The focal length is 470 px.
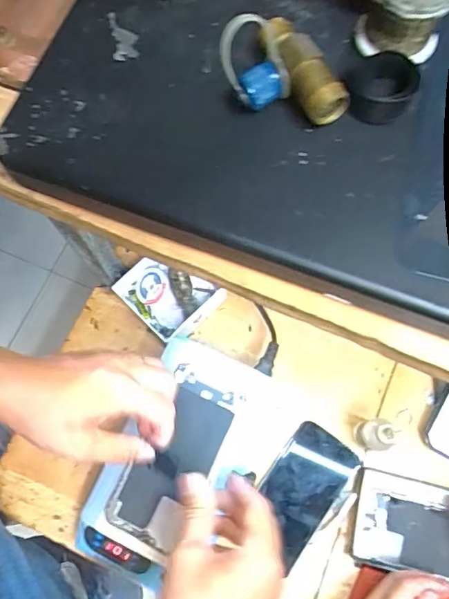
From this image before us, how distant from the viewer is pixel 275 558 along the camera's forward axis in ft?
1.09

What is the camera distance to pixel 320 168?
0.645ft

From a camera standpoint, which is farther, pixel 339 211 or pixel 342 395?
pixel 342 395

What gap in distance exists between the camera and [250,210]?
19.3cm

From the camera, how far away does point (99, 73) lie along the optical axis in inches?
8.37

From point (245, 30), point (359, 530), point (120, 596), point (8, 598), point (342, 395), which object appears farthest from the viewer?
point (120, 596)

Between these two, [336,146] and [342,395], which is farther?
[342,395]

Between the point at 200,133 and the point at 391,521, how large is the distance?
48.2 centimetres

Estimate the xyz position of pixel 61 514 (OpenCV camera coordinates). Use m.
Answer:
(-0.192, 0.254, 0.554)

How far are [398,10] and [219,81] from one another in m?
0.07

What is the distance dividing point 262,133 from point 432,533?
1.641 feet

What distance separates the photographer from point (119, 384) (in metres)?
0.36

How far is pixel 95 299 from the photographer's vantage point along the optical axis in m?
0.62

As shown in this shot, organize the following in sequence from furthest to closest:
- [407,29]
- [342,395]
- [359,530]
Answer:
[342,395]
[359,530]
[407,29]

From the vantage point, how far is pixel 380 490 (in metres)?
0.53

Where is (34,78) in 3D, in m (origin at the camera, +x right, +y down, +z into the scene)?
(-0.088, -0.102, 0.216)

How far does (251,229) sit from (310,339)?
0.42 metres

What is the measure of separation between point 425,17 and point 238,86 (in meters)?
0.07

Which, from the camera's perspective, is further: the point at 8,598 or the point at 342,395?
the point at 342,395

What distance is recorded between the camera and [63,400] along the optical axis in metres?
0.34

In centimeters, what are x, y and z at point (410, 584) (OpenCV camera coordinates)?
(17.9, 27.4, 45.1)

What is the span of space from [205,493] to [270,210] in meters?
0.26

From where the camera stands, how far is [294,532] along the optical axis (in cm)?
51.5
